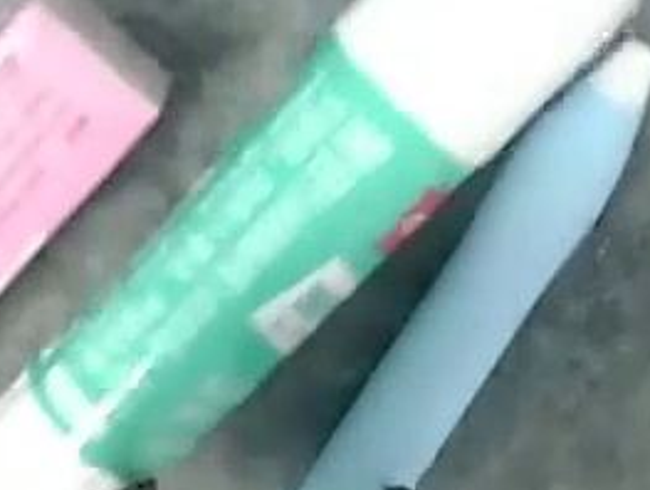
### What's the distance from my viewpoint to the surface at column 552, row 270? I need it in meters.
roughly 0.120 meters

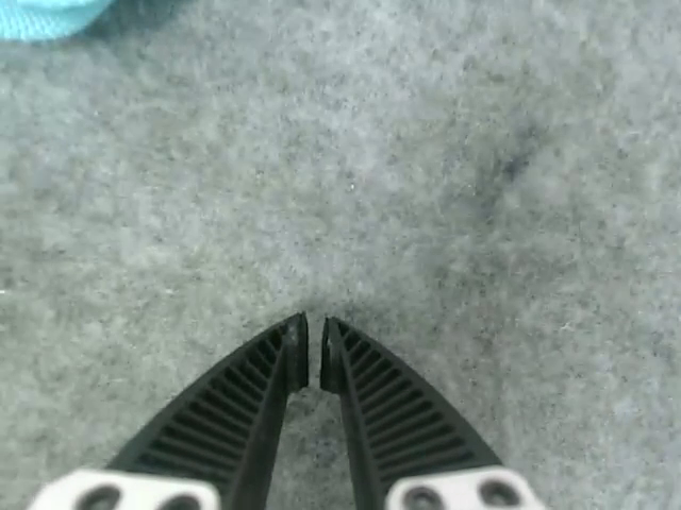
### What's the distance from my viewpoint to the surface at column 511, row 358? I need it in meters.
roughly 0.148 meters

